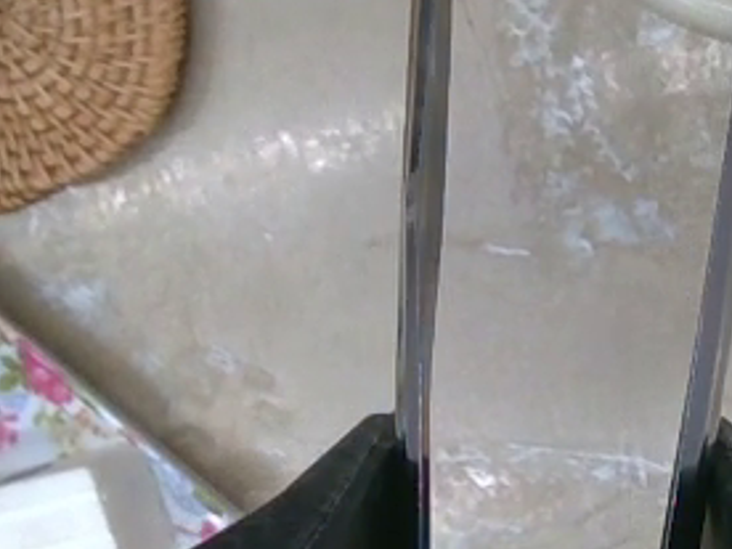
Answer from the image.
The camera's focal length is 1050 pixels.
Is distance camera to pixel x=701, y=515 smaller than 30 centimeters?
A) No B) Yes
B

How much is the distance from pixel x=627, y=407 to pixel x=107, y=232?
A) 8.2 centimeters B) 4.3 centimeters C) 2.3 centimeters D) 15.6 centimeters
D

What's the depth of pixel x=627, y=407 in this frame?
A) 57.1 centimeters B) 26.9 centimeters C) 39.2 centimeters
B

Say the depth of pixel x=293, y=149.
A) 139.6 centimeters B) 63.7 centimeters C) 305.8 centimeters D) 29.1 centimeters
D

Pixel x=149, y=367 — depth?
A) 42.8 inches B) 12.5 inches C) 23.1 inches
B

